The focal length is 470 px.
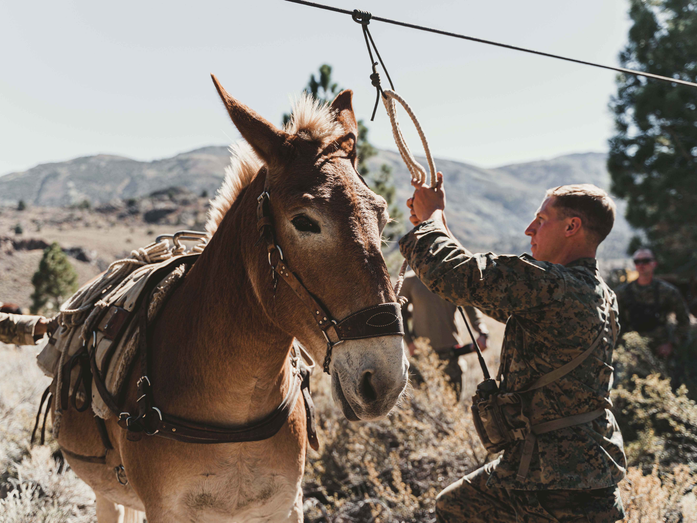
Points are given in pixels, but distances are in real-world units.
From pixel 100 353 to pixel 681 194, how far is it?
12.7 meters

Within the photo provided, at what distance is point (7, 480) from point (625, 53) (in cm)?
1491

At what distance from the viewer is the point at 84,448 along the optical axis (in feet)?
8.60

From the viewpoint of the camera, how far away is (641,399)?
15.4ft

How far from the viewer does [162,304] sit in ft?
7.95

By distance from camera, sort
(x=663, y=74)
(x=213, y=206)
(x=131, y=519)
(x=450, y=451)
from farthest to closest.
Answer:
(x=663, y=74), (x=450, y=451), (x=131, y=519), (x=213, y=206)

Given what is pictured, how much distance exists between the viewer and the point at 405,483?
4.27 metres

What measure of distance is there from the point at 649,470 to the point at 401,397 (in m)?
4.54

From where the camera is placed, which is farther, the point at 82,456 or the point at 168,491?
the point at 82,456

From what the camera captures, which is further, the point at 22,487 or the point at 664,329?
the point at 664,329

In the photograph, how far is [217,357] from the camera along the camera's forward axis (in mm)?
2009

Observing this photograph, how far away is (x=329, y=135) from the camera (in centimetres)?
196

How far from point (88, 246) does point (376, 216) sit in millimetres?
56305

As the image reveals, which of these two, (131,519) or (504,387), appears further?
(131,519)

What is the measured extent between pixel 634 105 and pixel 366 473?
1203cm

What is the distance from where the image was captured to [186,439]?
78.5 inches

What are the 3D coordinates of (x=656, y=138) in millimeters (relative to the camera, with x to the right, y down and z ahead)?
(7637, -3056, 11602)

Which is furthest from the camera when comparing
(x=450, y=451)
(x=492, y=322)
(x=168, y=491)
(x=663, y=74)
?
(x=492, y=322)

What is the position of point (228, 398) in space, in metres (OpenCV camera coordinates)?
(-0.52, 0.60, 2.03)

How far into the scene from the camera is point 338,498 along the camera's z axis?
4.56m

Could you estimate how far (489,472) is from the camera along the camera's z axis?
236 centimetres

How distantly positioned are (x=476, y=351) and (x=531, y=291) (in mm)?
632

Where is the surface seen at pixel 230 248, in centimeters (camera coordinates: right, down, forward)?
(-53, -6, 207)
